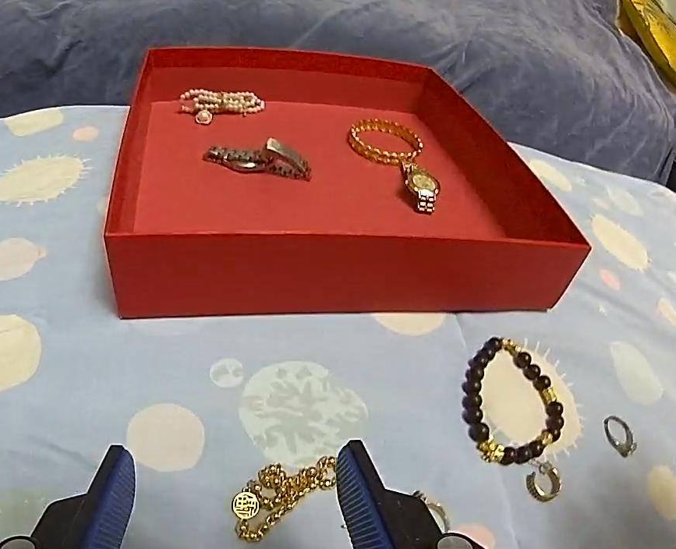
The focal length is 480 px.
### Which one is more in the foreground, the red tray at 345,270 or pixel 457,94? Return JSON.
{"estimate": "red tray at 345,270"}

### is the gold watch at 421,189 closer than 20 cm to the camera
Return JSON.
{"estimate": false}

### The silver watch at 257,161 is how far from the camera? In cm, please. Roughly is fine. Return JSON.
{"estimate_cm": 31}

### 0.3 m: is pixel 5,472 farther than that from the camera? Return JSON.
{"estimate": false}

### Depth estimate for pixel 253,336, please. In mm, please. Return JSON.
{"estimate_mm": 213}

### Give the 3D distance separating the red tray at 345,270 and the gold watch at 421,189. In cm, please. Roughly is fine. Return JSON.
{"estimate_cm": 12}

